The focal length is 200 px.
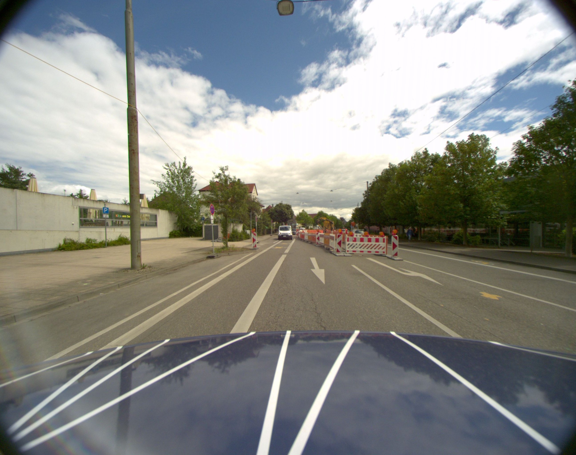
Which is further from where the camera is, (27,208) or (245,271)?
(27,208)

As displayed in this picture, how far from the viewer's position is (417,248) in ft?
56.0

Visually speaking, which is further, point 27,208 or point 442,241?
point 442,241

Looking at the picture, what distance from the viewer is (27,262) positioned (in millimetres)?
8549

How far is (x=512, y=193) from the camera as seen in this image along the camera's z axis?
11.5 meters

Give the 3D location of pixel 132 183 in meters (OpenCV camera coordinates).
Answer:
(-5.45, -1.60, 7.02)

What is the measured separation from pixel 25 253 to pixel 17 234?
991 mm

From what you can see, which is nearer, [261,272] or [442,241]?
[261,272]

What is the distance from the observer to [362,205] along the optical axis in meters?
35.4

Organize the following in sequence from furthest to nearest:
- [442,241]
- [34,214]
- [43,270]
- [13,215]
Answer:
[442,241]
[34,214]
[13,215]
[43,270]

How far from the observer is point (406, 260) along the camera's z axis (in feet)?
35.0

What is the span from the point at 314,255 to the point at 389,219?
19180mm

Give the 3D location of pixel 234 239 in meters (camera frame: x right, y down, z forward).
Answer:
(-5.87, 1.00, 21.73)

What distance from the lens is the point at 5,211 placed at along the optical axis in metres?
10.5

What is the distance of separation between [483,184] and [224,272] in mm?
19088

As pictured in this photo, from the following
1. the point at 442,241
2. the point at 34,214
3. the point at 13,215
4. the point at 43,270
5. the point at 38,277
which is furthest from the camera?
the point at 442,241

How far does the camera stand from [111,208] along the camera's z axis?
16.6 m

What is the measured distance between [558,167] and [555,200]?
247 cm

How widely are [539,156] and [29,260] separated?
2441 centimetres

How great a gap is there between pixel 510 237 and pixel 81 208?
35.4 metres

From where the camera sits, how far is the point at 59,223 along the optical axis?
1288cm

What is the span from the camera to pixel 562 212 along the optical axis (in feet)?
32.7

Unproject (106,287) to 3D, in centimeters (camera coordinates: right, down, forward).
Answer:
(-512, 162, 567)
